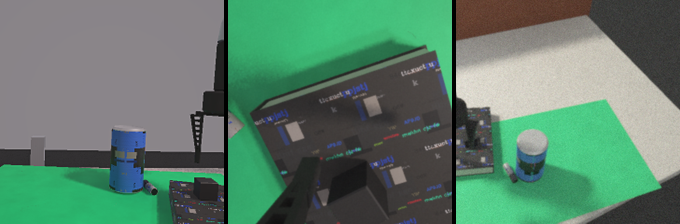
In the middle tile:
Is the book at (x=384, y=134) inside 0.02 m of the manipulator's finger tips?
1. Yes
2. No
2. No
